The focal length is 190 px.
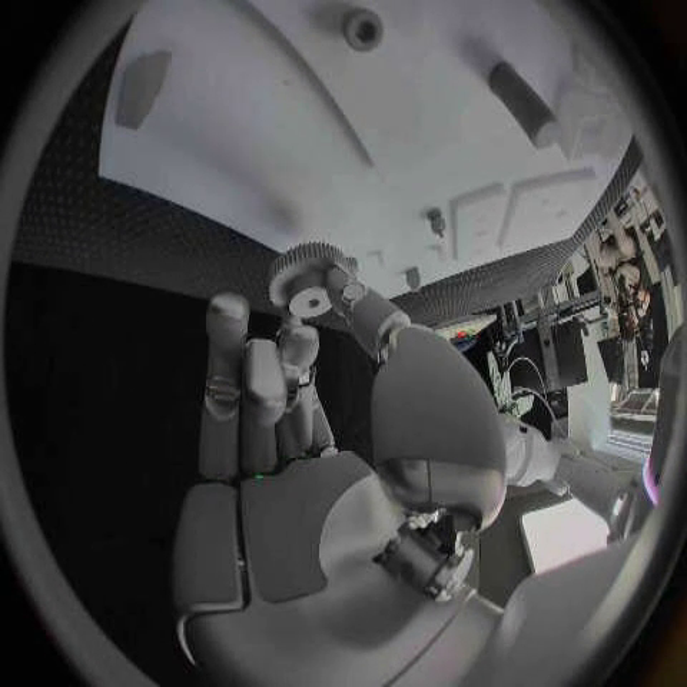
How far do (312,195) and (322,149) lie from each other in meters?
0.034

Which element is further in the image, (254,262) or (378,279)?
(378,279)

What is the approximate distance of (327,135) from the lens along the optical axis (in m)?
0.084

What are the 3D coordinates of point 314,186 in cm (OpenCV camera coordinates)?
(-1.7, -8.7, 11.7)

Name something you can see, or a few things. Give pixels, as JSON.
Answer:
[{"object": "small gear", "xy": [305, 276]}]

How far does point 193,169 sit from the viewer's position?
3.11 inches

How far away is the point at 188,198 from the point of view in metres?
0.095

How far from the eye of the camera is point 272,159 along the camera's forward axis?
0.301 feet

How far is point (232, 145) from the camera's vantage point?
7.6cm

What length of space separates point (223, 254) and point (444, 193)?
0.208 metres

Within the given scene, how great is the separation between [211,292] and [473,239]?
33.6 centimetres

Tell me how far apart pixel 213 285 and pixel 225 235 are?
0.091 meters

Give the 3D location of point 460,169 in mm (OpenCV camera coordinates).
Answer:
(90, -102, 103)

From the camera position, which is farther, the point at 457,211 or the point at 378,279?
the point at 378,279

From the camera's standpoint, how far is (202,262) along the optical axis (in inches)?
6.55

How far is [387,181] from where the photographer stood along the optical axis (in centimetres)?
11.3

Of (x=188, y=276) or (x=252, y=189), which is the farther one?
(x=188, y=276)

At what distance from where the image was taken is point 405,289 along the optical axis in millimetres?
321
